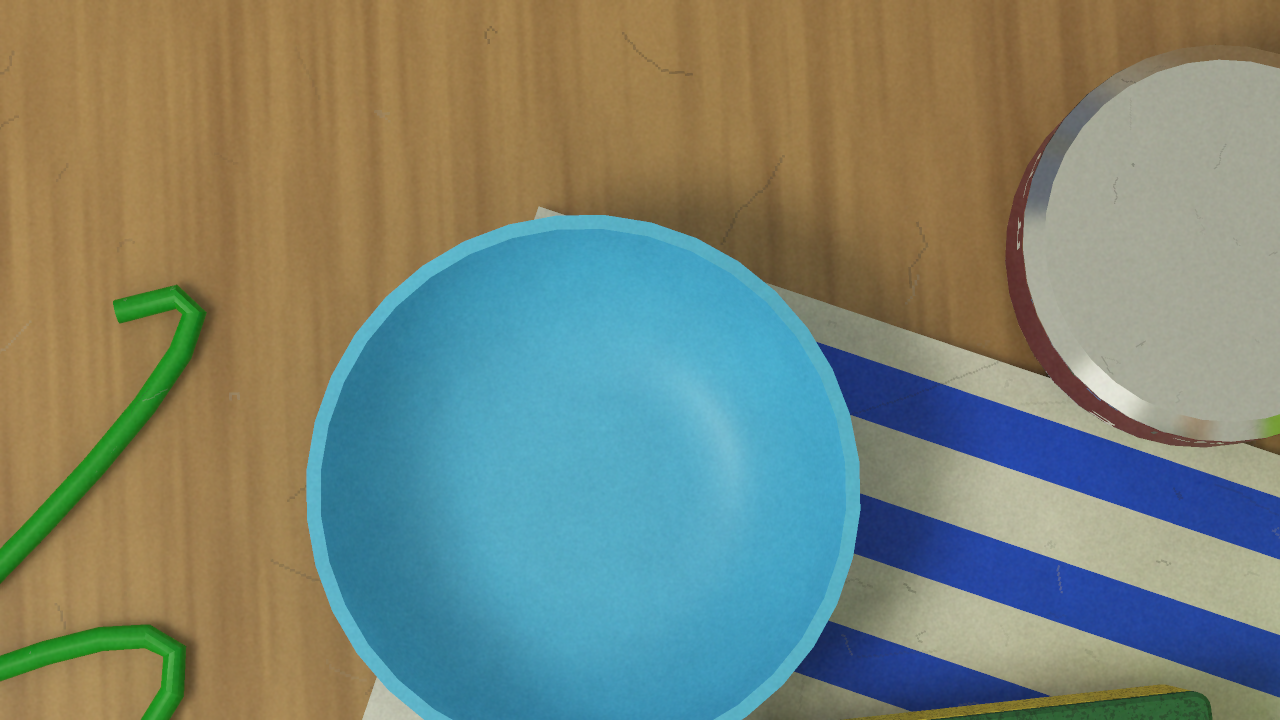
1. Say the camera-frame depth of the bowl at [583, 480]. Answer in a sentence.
By my estimate, the bowl at [583, 480] is 577 mm from the camera.
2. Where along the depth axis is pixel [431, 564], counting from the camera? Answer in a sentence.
The depth at pixel [431, 564] is 572 mm.
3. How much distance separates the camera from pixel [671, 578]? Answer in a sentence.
The camera is separated from pixel [671, 578] by 575 mm.
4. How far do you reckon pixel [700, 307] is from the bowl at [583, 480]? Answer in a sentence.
The actual distance between pixel [700, 307] and the bowl at [583, 480] is close to 47 mm.
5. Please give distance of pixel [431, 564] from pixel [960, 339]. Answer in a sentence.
The distance separating pixel [431, 564] and pixel [960, 339] is roughly 129 mm.
